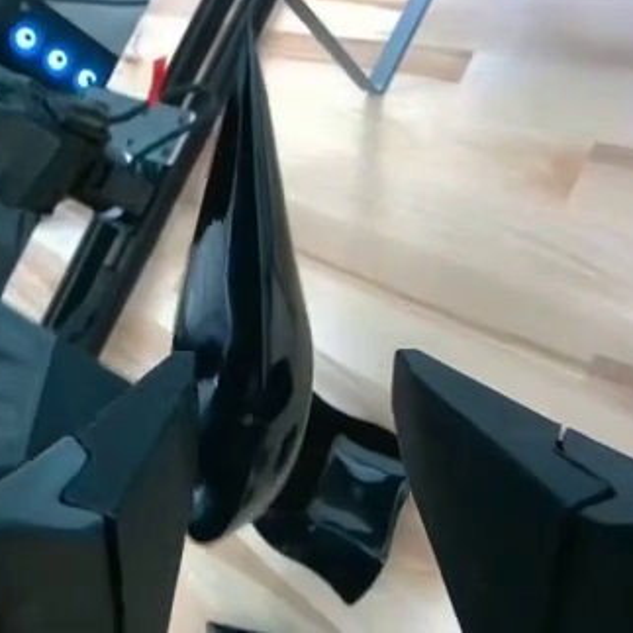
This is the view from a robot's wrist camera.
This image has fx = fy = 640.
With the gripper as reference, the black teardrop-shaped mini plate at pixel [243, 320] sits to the left.
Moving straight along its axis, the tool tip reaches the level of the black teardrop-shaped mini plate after 0.01 m.
